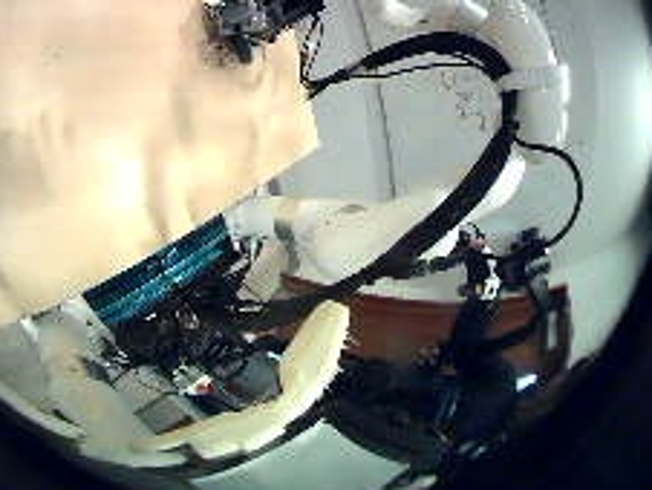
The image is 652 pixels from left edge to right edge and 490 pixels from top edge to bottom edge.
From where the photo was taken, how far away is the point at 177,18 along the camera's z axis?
6.60 inches

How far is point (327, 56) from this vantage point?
823mm

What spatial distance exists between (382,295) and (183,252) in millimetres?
1434

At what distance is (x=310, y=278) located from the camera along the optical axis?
1.949m

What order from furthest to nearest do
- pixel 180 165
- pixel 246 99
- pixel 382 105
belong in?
pixel 382 105, pixel 246 99, pixel 180 165

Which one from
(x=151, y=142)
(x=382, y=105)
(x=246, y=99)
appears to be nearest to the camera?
(x=151, y=142)

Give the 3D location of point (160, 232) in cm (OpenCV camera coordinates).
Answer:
(-25.5, 0.7, 30.4)

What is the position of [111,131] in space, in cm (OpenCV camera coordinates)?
(-28.8, -11.2, 17.9)

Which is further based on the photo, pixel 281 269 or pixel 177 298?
pixel 281 269

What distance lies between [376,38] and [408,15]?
2.337 ft

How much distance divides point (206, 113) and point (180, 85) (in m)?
0.075

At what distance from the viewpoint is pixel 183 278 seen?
42.5cm

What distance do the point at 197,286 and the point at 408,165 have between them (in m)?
1.053

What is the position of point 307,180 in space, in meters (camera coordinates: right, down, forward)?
(-0.116, -0.408, 1.399)

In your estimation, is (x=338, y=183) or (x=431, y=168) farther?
(x=338, y=183)

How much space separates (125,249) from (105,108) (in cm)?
21.0

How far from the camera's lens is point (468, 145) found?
906mm

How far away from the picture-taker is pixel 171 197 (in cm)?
30.3

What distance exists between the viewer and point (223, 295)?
21.70 inches

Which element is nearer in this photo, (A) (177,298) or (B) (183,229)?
(B) (183,229)

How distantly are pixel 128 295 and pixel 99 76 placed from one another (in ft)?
1.249

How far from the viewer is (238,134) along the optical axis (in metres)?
0.387

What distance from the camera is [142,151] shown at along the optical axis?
9.14 inches
